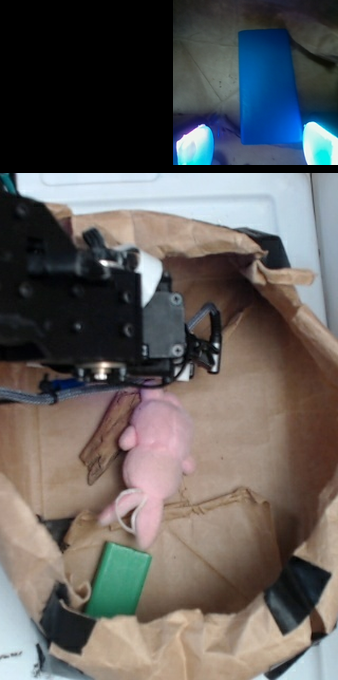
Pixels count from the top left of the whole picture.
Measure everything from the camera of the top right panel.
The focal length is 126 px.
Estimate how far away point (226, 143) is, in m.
0.076
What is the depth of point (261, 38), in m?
0.071
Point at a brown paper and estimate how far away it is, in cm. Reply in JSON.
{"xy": [184, 74], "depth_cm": 7.9}
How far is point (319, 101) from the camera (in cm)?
7.8
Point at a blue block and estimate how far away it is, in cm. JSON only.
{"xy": [268, 86], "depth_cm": 6.4}
